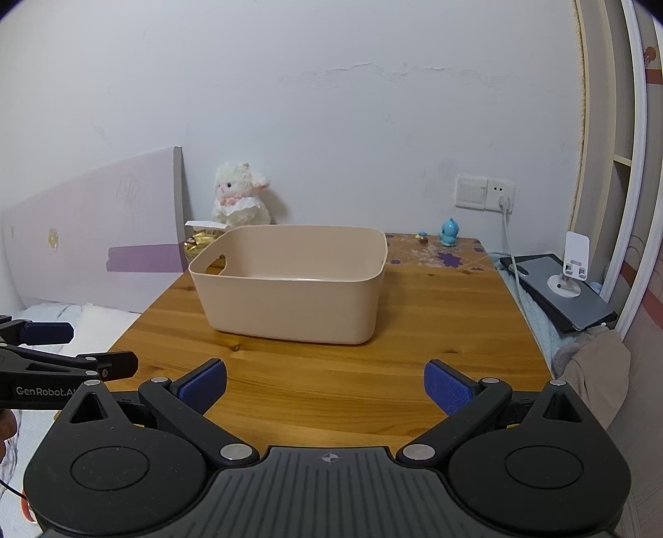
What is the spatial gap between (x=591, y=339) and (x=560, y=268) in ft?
0.902

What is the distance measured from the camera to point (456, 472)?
0.162ft

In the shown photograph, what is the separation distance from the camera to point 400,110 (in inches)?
25.49

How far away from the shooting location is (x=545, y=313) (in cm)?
57.9

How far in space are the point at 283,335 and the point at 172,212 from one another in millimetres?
596

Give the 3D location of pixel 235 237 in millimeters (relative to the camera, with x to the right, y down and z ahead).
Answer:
(-182, -103, 558)

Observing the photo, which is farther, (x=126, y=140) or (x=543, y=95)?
(x=126, y=140)

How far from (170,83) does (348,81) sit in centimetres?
51.6

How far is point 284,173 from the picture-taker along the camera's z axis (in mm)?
776

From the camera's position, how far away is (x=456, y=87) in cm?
58.9

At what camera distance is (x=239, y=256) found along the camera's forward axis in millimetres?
578

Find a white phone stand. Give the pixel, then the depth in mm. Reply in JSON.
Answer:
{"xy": [567, 284], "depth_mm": 606}

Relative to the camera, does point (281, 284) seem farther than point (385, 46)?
No

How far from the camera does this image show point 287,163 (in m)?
0.760

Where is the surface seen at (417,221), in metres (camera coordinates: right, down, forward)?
(0.229, -0.189, 0.793)

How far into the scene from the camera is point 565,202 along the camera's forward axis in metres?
0.677

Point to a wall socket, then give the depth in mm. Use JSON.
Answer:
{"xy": [485, 191], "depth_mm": 714}

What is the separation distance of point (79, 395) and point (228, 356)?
0.383 metres

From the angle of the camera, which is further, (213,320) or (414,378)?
(213,320)
